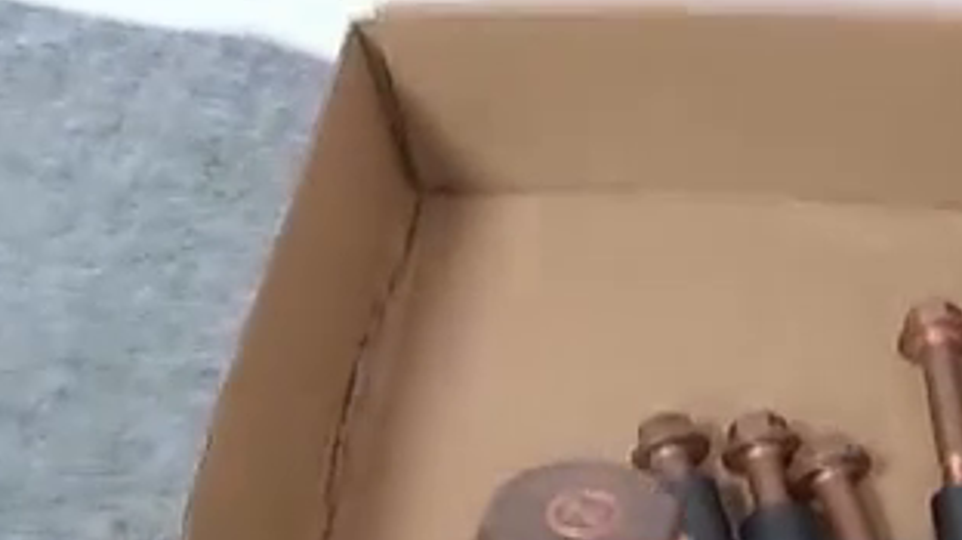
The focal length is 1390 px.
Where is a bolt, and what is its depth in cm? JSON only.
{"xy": [935, 337], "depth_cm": 36.1}
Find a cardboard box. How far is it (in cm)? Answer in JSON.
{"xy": [571, 220], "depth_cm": 40.7}
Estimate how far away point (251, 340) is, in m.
0.318
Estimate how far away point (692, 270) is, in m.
0.396
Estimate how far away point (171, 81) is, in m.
0.450
